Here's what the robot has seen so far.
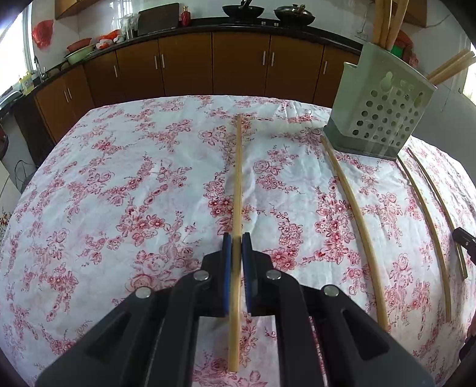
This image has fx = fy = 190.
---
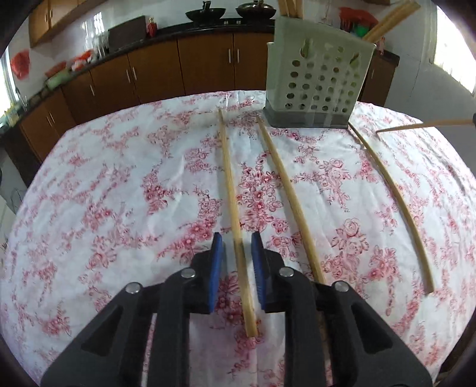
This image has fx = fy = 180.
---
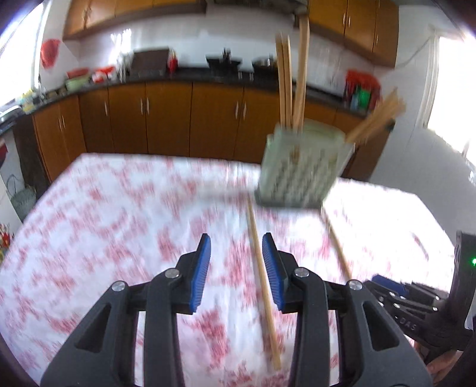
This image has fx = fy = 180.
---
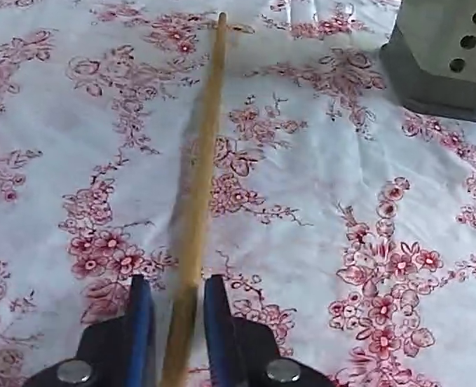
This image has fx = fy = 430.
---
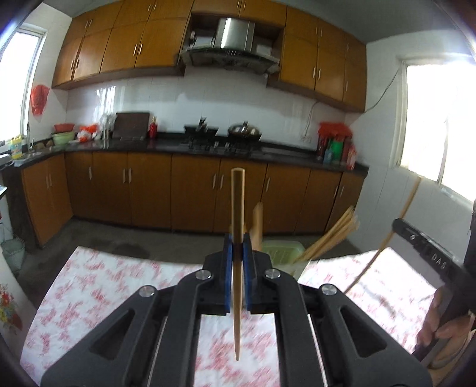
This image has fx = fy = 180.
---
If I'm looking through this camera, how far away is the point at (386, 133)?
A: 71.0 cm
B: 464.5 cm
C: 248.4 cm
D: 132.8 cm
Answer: D
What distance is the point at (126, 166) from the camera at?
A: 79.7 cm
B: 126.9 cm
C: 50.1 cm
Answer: B
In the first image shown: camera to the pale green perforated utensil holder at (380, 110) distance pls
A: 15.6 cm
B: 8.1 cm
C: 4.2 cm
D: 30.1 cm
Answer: A
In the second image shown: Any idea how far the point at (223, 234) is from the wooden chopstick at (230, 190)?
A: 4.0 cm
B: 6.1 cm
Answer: A
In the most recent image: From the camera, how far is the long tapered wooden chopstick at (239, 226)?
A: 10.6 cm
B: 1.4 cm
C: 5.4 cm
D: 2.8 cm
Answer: A
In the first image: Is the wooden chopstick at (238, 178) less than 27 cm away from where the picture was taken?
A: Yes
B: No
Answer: A
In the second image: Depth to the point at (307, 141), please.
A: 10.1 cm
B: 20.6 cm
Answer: B
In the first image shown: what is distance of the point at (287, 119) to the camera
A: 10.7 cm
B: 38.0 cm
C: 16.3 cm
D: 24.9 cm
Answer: D
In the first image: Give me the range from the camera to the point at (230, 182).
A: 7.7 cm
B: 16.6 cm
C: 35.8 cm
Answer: B
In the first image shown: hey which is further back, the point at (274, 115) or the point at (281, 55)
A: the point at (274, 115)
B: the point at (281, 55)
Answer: B
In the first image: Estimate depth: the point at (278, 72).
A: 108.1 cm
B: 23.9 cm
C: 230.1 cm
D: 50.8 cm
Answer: A
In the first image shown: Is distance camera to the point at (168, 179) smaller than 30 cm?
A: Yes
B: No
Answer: A
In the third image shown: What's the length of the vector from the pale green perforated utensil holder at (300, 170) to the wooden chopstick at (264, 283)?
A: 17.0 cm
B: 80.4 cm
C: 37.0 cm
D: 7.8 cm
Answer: A
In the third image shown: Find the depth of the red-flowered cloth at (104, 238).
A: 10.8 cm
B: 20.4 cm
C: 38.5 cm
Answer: B
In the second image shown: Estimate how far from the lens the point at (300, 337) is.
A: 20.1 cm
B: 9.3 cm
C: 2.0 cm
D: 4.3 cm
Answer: D
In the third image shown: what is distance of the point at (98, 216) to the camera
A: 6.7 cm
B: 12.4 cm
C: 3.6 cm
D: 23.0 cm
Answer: D
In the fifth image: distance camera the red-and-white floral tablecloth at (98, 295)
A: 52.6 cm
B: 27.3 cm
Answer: B
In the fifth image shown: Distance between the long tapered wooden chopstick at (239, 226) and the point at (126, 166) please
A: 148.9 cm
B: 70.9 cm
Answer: A
